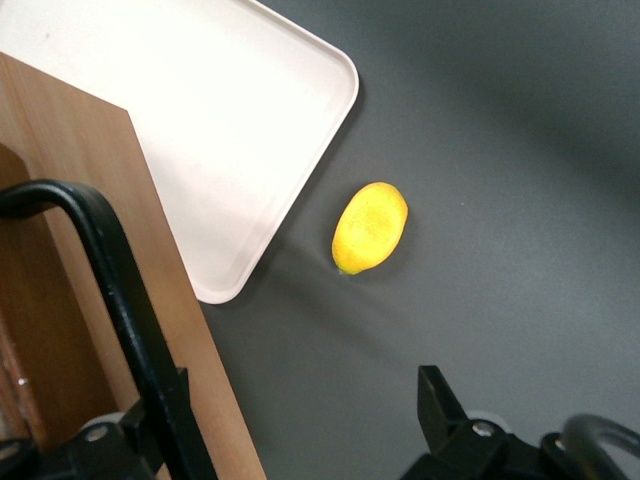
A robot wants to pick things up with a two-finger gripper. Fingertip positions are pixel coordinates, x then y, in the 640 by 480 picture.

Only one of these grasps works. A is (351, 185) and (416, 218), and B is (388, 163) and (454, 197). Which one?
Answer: A

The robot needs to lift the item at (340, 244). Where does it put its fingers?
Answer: [[332, 211], [405, 247]]

